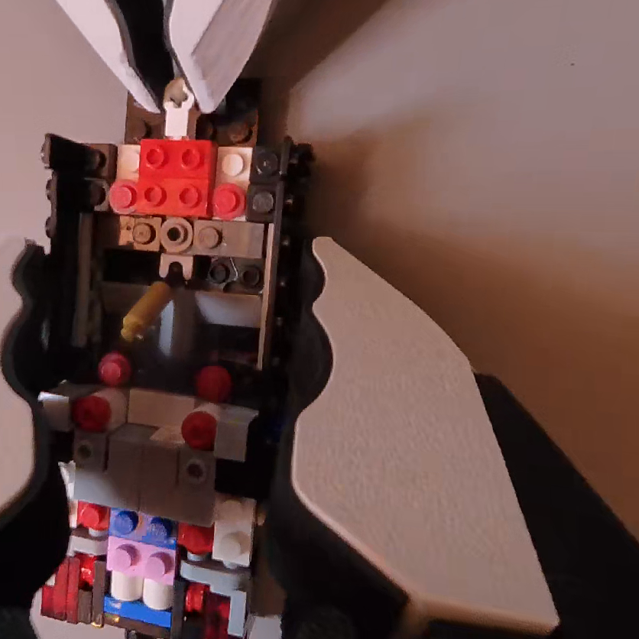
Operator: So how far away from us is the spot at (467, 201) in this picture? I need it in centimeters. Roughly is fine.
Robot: approx. 15 centimeters
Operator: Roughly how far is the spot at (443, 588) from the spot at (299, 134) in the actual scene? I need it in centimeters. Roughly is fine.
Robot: approx. 11 centimeters
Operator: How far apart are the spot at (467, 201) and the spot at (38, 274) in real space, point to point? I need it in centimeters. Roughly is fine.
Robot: approx. 9 centimeters
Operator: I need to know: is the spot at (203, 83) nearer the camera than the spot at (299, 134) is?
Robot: yep
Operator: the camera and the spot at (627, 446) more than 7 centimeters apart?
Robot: yep
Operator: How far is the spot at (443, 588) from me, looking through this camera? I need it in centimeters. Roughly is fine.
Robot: approx. 7 centimeters
